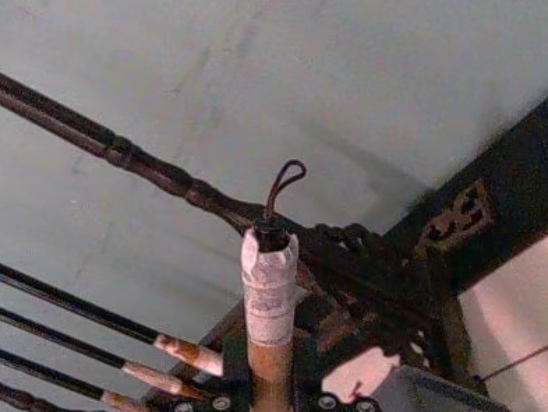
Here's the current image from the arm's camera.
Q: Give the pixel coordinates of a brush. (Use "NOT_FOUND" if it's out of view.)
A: <269, 326>
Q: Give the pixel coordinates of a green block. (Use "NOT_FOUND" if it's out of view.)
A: NOT_FOUND
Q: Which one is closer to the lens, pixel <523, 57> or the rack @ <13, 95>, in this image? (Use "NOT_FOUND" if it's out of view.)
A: The rack @ <13, 95>.
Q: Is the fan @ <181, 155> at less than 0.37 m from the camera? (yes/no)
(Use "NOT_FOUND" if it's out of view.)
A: NOT_FOUND
